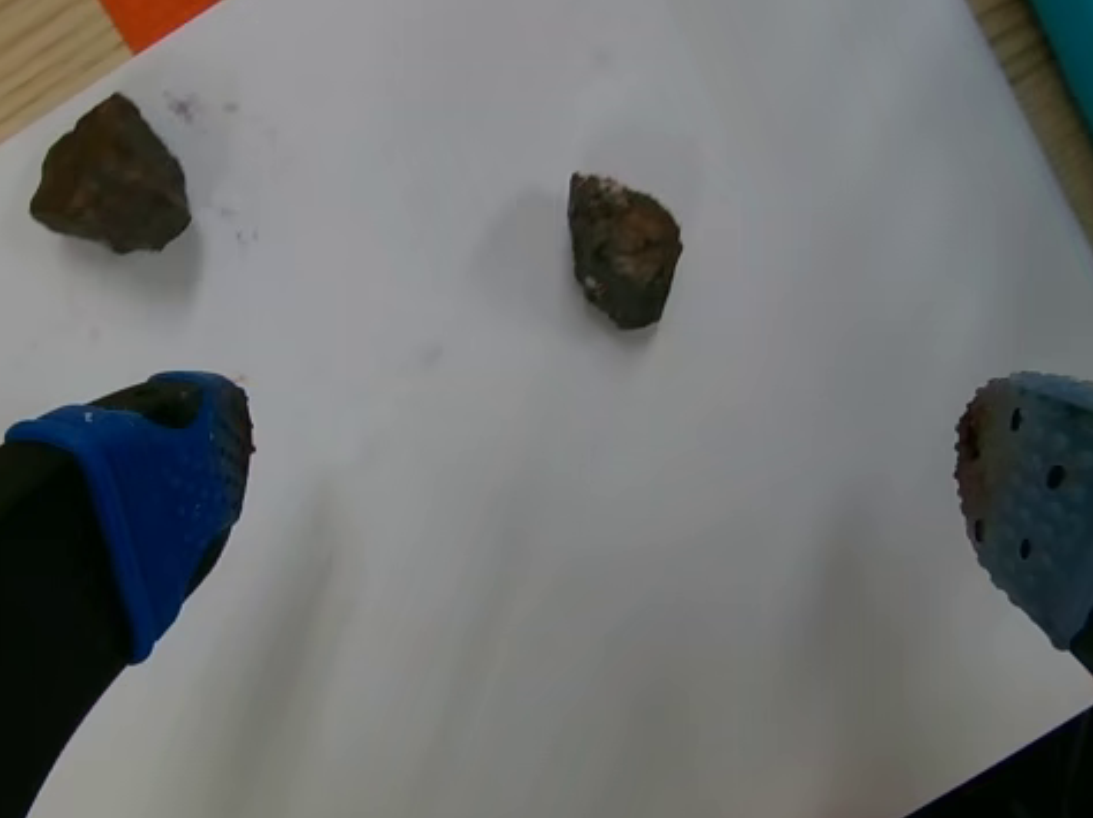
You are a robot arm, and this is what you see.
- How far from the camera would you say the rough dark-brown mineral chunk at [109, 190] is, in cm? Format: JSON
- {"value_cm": 14.7}
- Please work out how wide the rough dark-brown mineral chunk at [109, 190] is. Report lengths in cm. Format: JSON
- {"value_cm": 2.5}
